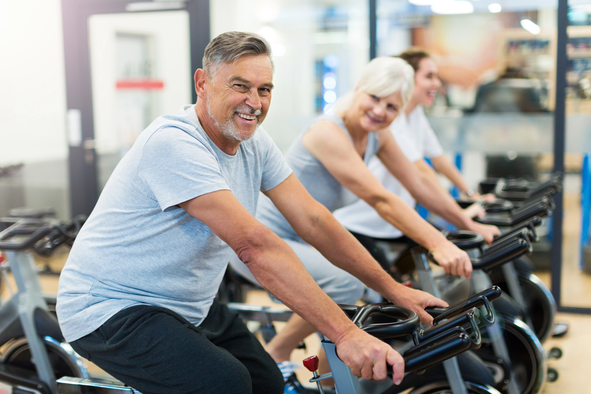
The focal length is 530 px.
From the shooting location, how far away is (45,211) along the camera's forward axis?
2734 millimetres

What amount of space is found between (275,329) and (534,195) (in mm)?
1440

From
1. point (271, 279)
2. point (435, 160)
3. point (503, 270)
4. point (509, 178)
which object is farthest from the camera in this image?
point (509, 178)

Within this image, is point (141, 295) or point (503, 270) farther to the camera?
point (503, 270)

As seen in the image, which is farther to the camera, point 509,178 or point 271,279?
point 509,178

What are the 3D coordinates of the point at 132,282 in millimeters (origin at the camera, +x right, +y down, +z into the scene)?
(-405, 212, 1313)

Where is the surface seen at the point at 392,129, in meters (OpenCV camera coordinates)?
(0.50, -0.34, 2.71)

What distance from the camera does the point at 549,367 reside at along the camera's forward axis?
2.65 metres

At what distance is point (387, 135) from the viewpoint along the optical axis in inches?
88.1

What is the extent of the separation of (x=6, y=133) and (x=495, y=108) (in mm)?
3833

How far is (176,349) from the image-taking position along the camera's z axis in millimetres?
1276

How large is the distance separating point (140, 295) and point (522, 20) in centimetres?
326

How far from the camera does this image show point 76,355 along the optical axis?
2059 mm

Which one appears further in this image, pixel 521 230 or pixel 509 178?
pixel 509 178

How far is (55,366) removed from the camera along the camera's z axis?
2.14 meters

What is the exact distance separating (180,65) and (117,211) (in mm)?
3073

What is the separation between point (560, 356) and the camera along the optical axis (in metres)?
2.65

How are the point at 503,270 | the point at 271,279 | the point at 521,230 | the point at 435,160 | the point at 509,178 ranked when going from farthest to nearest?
the point at 509,178, the point at 435,160, the point at 503,270, the point at 521,230, the point at 271,279

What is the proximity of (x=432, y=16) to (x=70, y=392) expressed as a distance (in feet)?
10.6

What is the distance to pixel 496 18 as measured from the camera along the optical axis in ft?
11.8

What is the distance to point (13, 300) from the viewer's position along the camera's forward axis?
7.00ft

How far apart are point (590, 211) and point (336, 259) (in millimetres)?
2775

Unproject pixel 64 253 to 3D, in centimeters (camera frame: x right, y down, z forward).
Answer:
(-198, 48, 455)
